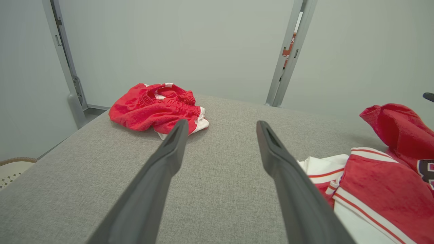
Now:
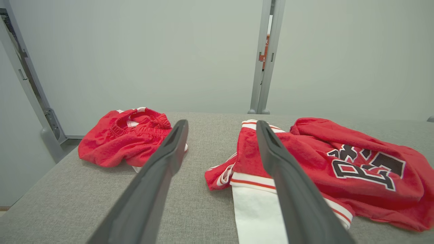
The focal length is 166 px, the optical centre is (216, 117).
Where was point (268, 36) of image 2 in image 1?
[294, 33]
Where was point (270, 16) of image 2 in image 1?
[300, 13]
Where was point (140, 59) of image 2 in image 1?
[166, 40]
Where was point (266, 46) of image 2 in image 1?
[291, 44]
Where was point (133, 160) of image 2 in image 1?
[160, 127]
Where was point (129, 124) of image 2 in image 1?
[156, 97]
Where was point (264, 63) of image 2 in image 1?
[287, 60]
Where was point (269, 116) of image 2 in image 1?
[285, 110]
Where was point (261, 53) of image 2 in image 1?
[286, 48]
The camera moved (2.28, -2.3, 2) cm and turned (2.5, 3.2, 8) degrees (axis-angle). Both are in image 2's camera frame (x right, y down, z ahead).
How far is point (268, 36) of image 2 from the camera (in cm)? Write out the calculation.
In image 1: (294, 33)
Lens distortion: small
With the camera's turn undone = (294, 33) rotated by (-2.5, -3.2, -8) degrees = (270, 35)
Shift in x = 270 - 268 = 2 px, too small to triangulate
Depth by eye ≈ 65.7 cm
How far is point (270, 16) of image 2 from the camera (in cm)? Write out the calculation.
In image 1: (300, 13)
Lens distortion: small
With the camera's turn undone = (300, 13) rotated by (-2.5, -3.2, -8) degrees = (273, 16)
Shift in x = 273 - 270 = 3 px, too small to triangulate
Depth by eye ≈ 62.2 cm
